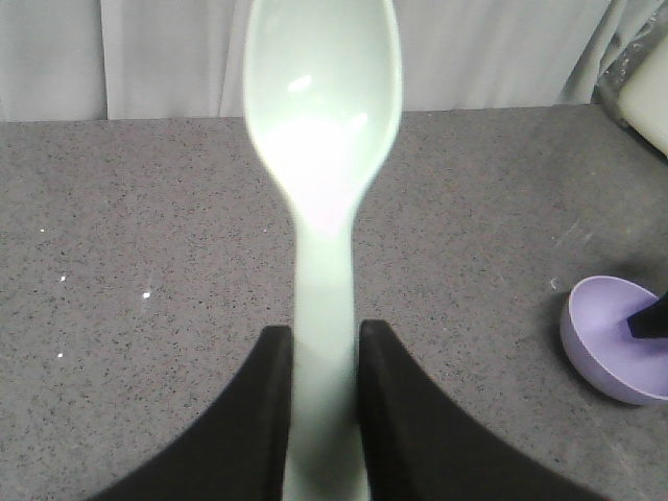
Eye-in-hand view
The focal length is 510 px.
what depth is the point at <106, 97> at
Give it in millimetres.
600 mm
What's the camera depth reading for the point at <534, 238>? Give it in millimetres.
642 mm
Range to the point at <114, 81>? Give it in millimetres.
584 mm
If you measured straight from the point at <553, 235> to the point at <114, 81> with a ruler, what would you get? Give it in millimetres.
561 mm
Is the point at <474, 188> in excess of 430 mm from the lens?
Yes
What's the camera depth reading for the point at <553, 235>? Give it in millimetres.
653 mm
